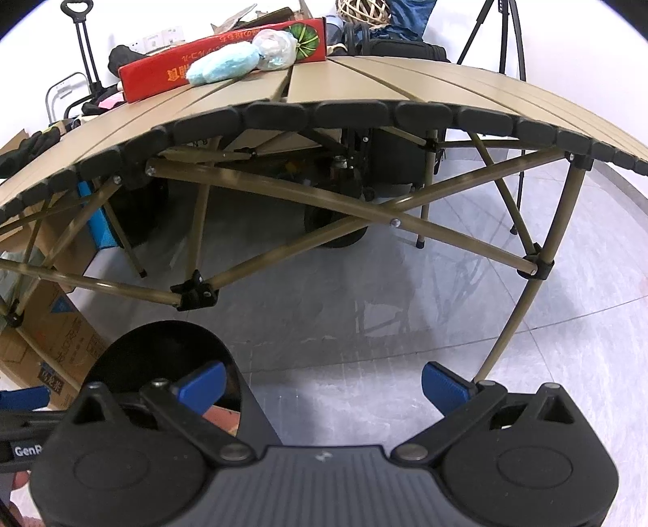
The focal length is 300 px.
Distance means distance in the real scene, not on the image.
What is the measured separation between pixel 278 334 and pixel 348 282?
0.212m

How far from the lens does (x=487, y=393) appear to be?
7.9 cm

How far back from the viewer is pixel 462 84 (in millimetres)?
168

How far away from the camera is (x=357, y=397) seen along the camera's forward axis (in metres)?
0.528

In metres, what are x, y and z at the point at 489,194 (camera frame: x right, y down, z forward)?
(0.637, -0.382, 1.006)

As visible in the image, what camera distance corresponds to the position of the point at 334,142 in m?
0.656

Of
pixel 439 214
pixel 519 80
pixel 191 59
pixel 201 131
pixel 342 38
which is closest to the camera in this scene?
pixel 201 131

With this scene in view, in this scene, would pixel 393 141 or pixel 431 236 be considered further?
pixel 393 141

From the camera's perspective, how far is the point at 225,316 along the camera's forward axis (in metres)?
0.677

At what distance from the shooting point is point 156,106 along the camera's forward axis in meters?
0.192

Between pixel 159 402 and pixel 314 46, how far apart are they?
17.62 inches

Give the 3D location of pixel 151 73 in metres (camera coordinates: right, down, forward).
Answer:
(-0.267, -0.336, 0.310)

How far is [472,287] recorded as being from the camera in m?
0.689

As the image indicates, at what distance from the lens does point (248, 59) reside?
0.241m

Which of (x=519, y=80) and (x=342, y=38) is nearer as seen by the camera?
(x=519, y=80)

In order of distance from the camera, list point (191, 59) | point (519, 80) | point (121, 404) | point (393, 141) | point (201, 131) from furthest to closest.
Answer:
point (393, 141) → point (519, 80) → point (191, 59) → point (201, 131) → point (121, 404)

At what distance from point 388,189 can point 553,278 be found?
2.076 ft

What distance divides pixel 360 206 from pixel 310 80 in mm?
103

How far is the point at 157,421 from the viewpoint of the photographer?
71 mm

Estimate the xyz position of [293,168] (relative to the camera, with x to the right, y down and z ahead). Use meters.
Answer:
(-0.125, -0.481, 1.089)

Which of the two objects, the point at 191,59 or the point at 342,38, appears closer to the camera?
the point at 191,59

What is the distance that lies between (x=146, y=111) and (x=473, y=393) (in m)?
0.292

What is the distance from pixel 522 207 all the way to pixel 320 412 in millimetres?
1033
